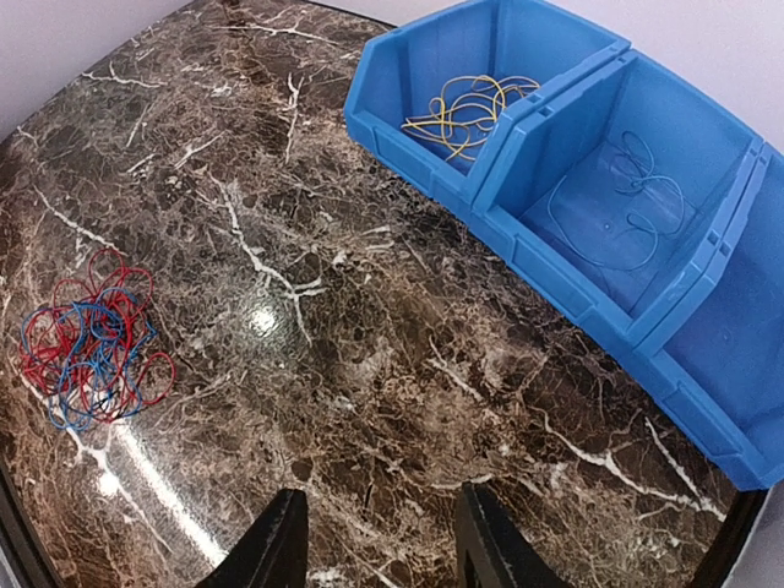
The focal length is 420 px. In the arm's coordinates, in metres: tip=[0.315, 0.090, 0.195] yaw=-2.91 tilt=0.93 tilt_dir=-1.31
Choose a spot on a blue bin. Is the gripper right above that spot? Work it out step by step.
Blue bin: at (565, 147)
Where the gripper would land: (395, 502)
Error right in the image ≈ 0.151 m
Error up in the image ≈ 0.259 m
Image right, in the arm's axes = (cos(yaw), sin(yaw)) = (cos(-2.91), sin(-2.91)) = (-0.973, -0.230)
Image up, in the arm's axes = (-sin(yaw), cos(yaw)) = (0.230, -0.973)
Move = error right × image right + error up × image up = 0.151 × (-0.973, -0.230) + 0.259 × (0.230, -0.973) = (-0.087, -0.287) m
Goal = tip + move = (0.315, 0.090) + (-0.087, -0.287) = (0.228, -0.197) m
Length of the move = √((-0.087)² + (-0.287)²) = 0.300 m
Lined up (within 0.02 m)? 0.300 ≥ 0.02, so no
